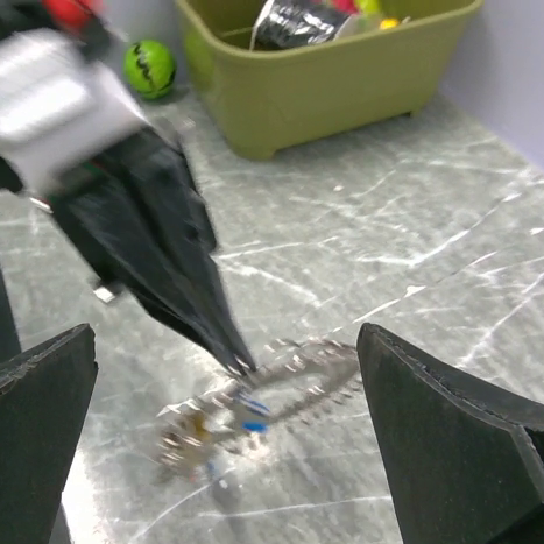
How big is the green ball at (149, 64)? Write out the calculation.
Physical size ≈ 8.3 cm
Endpoints: (149, 40), (149, 98)
Size in the image = 98 − 40 = 58 px
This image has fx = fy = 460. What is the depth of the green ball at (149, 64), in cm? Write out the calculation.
Distance = focal length × physical size / size in the image = 460 × 8.3 / 58 = 65.8 cm
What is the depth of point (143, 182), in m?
0.199
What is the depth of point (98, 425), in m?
0.436
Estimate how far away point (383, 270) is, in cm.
53.8
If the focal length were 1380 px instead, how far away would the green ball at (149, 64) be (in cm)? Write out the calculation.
Distance = focal length × physical size / size in the image = 1380 × 8.3 / 58 = 197.5 cm
